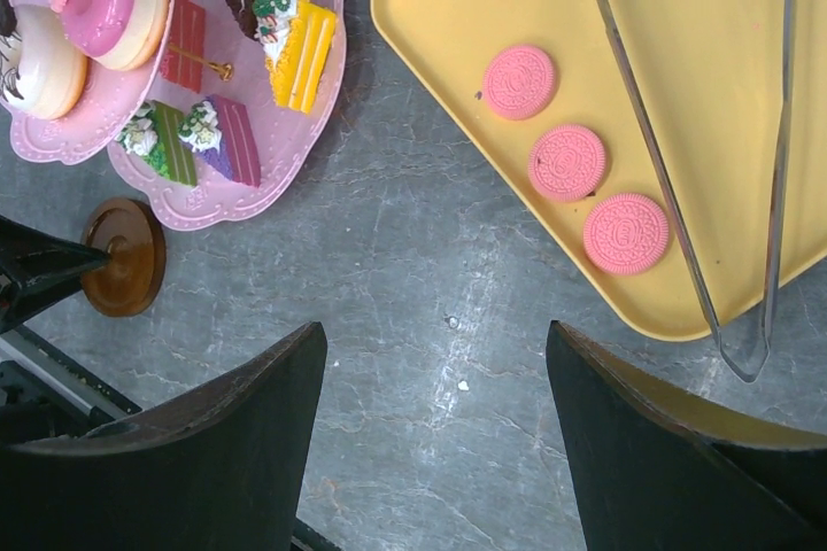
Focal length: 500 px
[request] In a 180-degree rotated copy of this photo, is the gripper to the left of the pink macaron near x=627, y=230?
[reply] No.
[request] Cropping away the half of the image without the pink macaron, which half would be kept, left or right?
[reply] Right.
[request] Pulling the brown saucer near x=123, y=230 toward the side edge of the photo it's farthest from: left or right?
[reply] Right.
